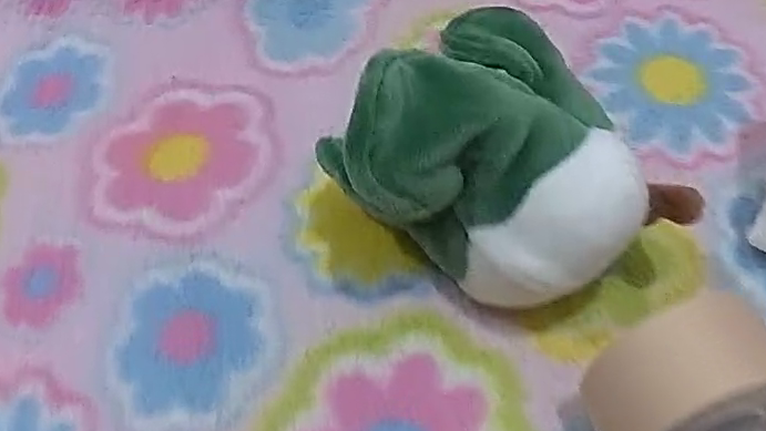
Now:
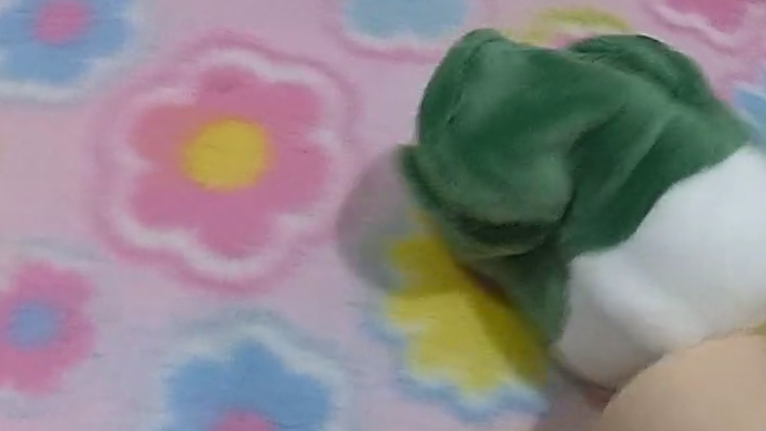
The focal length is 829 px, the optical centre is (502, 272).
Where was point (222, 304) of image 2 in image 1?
[175, 250]
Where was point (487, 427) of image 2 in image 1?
[383, 307]
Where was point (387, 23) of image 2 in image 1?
[294, 51]
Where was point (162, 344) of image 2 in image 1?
[132, 281]
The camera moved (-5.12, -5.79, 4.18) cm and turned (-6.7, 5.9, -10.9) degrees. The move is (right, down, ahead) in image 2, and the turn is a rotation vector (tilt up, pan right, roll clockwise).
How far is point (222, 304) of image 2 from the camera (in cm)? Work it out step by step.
Same point in image 1: (175, 250)
Lens distortion: too large to triangulate
Depth: about 16.9 cm
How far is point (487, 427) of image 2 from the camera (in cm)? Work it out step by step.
Same point in image 1: (383, 307)
Lens distortion: small
Without the rotation = (383, 307) rotated by (6.7, -5.9, 10.9) degrees = (299, 178)
Disparity in y = 178 - 427 = -249 px
Pixels from centre = 178 - 272 = -94 px
Depth = (focal length * move down - pixels from centre * move ahead) / disparity = (829 * (-5.79) - (-94) * 4.18) / (-249) = (-4799.91 - (-392.92)) / (-249) = -4406.99 / (-249) = 17.7 cm
